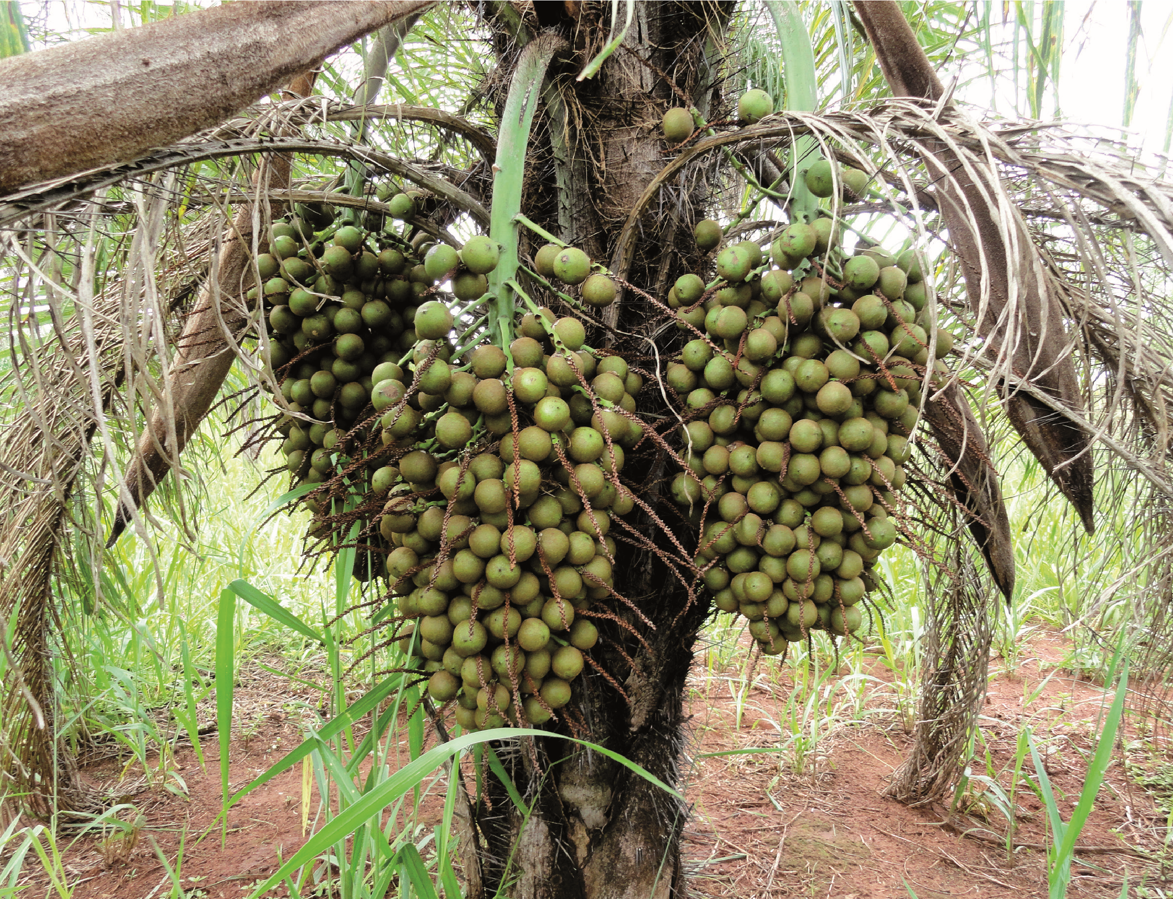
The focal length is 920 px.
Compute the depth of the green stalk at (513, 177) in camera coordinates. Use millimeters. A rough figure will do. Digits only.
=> 1037
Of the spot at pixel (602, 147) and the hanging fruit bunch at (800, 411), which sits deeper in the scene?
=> spot at pixel (602, 147)
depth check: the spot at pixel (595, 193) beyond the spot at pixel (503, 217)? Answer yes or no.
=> yes
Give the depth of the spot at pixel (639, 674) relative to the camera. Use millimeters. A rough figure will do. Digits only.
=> 1222
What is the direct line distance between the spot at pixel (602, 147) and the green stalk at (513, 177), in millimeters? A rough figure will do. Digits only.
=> 247
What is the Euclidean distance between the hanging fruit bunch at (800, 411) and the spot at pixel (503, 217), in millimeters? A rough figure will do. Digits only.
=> 391
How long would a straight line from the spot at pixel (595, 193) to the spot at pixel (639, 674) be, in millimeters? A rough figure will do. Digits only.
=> 659
